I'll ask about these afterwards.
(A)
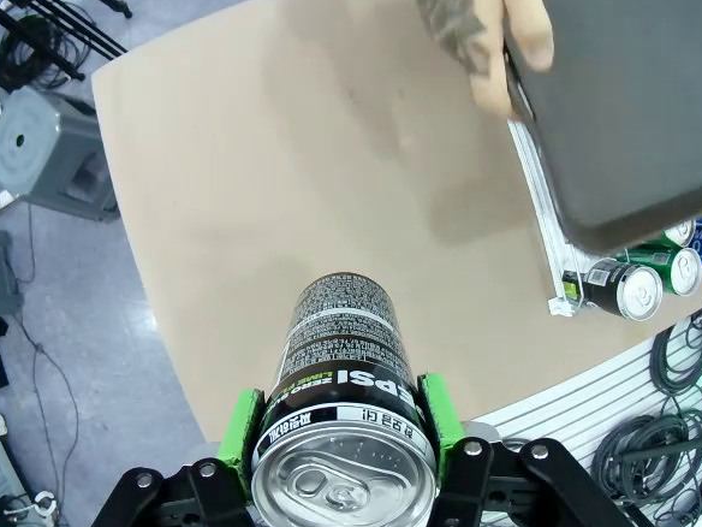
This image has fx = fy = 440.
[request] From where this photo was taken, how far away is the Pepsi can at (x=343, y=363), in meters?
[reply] 0.13
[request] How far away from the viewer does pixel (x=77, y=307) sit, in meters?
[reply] 1.38
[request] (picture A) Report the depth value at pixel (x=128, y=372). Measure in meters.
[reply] 1.40
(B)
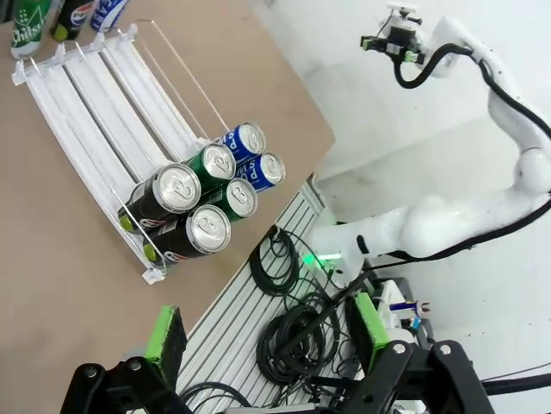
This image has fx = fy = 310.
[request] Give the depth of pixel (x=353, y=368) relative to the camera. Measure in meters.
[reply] 0.89
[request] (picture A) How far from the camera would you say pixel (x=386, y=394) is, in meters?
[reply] 0.12
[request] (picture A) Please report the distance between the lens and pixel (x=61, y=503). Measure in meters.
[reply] 1.45
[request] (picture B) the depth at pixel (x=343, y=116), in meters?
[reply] 1.79
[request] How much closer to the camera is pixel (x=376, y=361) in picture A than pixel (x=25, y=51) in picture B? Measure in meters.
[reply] 0.17
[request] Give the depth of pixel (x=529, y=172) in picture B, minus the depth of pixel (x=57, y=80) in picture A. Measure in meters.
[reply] -0.83
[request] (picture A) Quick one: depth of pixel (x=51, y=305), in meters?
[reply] 1.38
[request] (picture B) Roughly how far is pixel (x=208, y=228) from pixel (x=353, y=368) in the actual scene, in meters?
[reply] 0.80
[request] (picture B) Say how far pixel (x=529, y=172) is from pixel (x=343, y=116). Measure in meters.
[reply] 1.39
